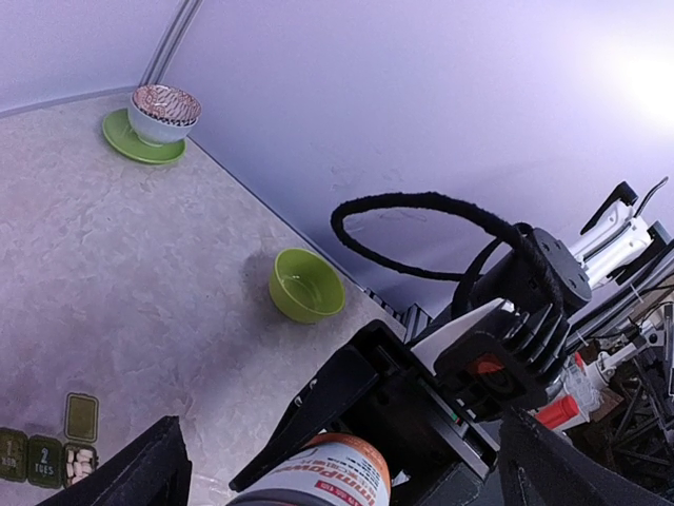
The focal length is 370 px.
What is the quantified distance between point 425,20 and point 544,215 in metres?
0.389

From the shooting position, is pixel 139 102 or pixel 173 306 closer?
pixel 173 306

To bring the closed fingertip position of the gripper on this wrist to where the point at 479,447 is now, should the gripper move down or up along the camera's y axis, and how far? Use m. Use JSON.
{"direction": "down", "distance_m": 0.044}

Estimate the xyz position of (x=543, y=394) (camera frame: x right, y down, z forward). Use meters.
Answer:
(0.063, 0.043, 0.097)

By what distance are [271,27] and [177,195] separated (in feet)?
1.162

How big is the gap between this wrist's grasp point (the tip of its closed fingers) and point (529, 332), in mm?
62

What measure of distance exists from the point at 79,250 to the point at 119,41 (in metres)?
0.431

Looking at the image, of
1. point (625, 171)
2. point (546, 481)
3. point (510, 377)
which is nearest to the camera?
point (546, 481)

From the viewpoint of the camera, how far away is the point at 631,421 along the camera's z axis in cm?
260.5

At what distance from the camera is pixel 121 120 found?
0.518m

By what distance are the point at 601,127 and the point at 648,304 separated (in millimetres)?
363

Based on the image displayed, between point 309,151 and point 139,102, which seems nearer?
point 139,102

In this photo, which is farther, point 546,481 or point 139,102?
point 139,102

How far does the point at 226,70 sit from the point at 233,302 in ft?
1.540

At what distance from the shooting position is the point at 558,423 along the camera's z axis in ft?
2.165

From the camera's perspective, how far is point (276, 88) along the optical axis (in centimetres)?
63.8

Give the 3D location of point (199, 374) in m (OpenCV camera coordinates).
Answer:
(-0.146, 0.127, 0.359)

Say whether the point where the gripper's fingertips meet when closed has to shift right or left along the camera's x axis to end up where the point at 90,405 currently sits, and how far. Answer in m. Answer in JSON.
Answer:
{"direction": "left", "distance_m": 0.209}

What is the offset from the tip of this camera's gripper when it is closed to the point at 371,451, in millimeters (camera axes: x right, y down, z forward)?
(13, 33, 49)

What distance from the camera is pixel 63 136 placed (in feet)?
1.410

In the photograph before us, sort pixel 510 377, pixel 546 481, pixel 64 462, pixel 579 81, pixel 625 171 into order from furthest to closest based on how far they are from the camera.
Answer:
pixel 625 171
pixel 579 81
pixel 64 462
pixel 510 377
pixel 546 481

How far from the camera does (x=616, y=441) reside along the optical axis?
2491 millimetres

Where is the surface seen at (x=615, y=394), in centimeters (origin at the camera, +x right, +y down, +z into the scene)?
(229.4, 116.5, 232.7)

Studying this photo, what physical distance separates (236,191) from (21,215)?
36.0cm

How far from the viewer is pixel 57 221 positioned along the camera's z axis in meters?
0.351

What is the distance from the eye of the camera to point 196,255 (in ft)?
1.535

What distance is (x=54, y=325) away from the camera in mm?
283
